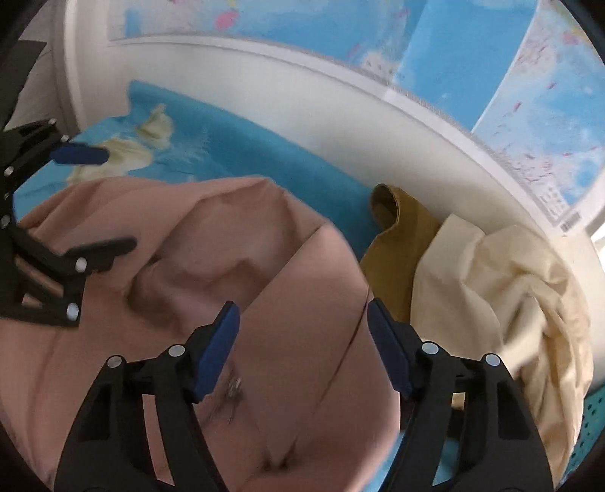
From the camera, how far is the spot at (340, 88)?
~19.3 cm
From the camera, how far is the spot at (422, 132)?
~17.9 cm
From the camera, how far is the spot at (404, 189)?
~22.7 cm
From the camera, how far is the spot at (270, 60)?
~20.1 cm
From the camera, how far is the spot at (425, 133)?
~17.7 cm
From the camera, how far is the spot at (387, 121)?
~19.1 cm
